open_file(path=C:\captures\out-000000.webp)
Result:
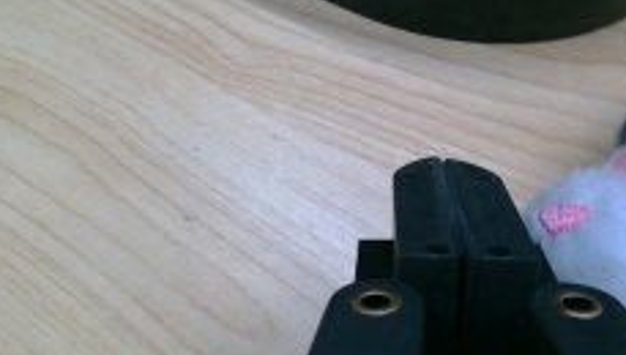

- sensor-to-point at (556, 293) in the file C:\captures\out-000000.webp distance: 70 mm
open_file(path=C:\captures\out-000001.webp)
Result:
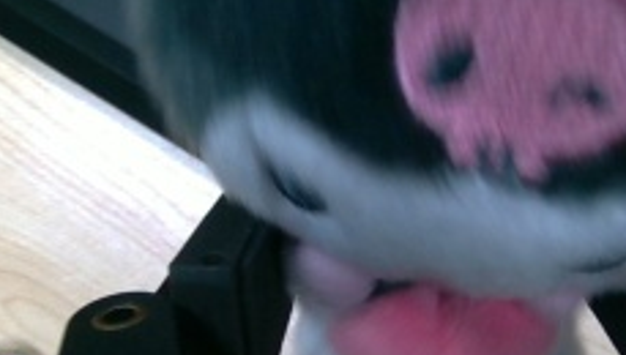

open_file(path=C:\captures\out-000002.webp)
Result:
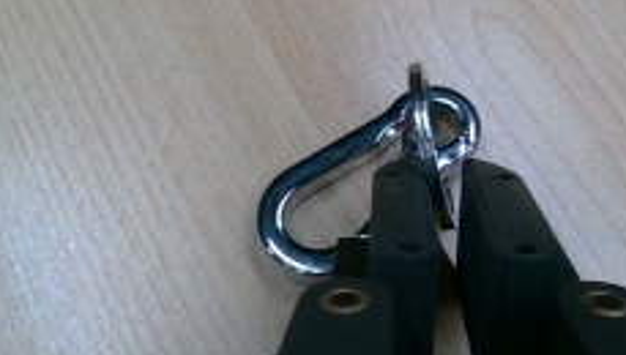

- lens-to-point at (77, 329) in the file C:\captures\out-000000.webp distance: 124 mm
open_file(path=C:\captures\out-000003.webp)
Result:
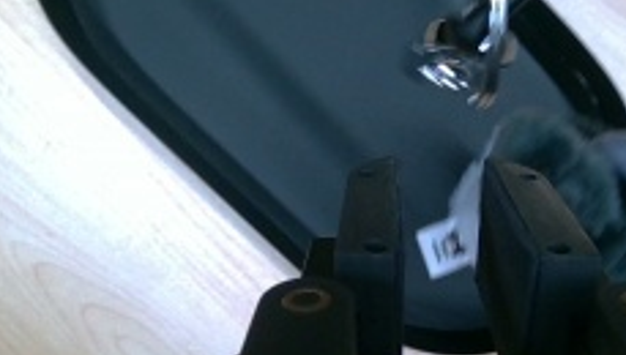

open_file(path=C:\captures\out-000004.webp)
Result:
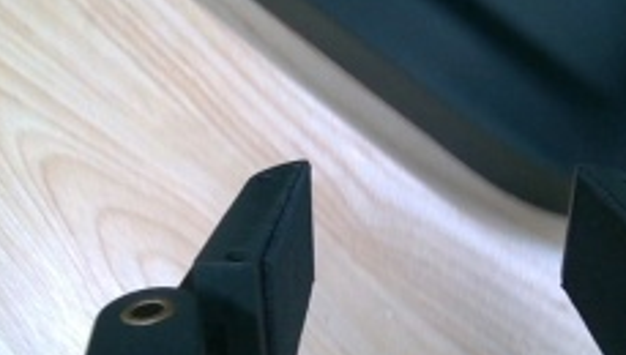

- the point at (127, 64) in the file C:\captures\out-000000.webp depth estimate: 171 mm
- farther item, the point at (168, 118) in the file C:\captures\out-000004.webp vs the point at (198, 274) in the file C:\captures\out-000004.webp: The point at (168, 118) in the file C:\captures\out-000004.webp
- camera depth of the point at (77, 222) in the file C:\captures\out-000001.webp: 214 mm
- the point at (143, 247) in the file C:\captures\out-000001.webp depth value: 209 mm
